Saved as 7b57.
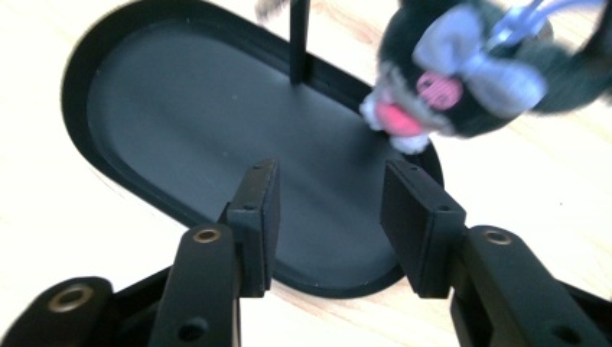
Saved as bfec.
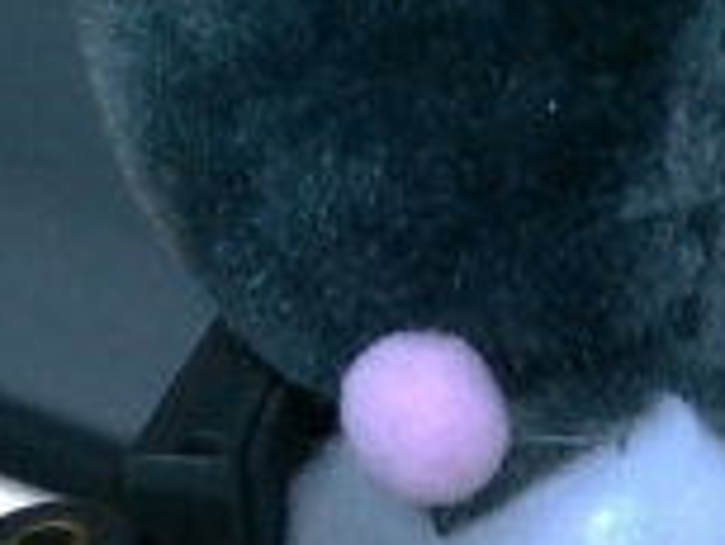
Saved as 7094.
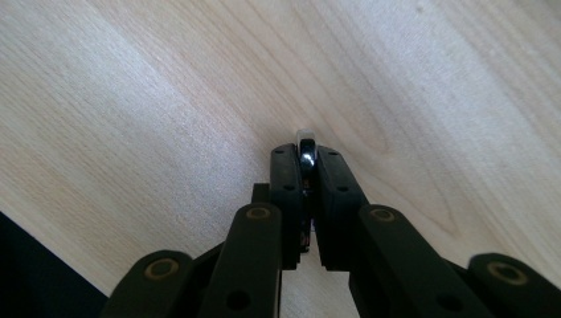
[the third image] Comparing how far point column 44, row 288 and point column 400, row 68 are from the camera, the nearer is point column 400, row 68.
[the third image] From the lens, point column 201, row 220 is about twelve centimetres away.
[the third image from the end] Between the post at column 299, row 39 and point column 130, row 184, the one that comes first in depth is the post at column 299, row 39.
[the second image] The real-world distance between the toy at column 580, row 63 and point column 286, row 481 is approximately four centimetres.
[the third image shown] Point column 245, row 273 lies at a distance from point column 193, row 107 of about eight centimetres.
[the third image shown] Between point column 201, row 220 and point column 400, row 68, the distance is ten centimetres.
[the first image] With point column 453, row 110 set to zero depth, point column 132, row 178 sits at ten centimetres.
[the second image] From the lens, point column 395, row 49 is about seven centimetres away.
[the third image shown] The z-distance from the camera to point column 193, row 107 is eleven centimetres.
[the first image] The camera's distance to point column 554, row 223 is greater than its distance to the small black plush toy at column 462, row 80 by twelve centimetres.
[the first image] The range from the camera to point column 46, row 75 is twenty-six centimetres.
